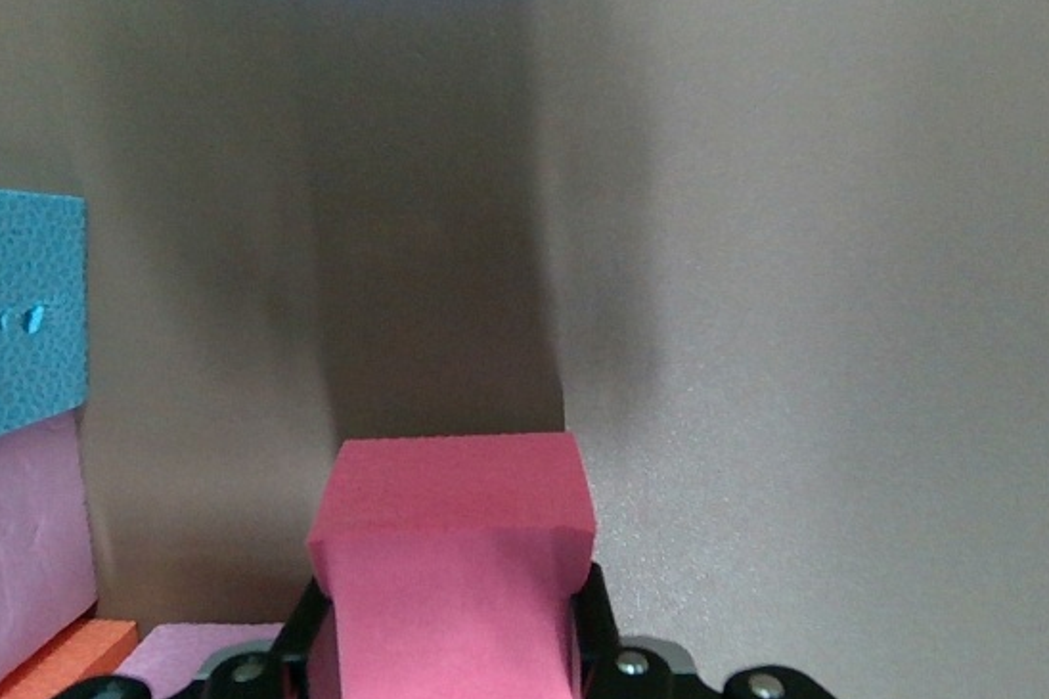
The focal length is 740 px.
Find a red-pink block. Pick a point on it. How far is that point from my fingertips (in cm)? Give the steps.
Where the fingertips would meet: at (458, 598), depth ≈ 16.4 cm
Red-pink block: at (450, 544), depth ≈ 14.1 cm
Ahead = object depth − fingertip depth = 14.1 − 16.4 = -2.3 cm
Right of the fingertips ≈ 0.0 cm
Down from the fingertips ≈ -1.9 cm
Total distance = √(ahead² + right² + down²) = √((-2.3)² + 0.0² + (-1.9)²) = 3.0 cm
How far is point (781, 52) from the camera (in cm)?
19.5
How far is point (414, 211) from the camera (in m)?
0.20
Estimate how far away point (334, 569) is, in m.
0.14
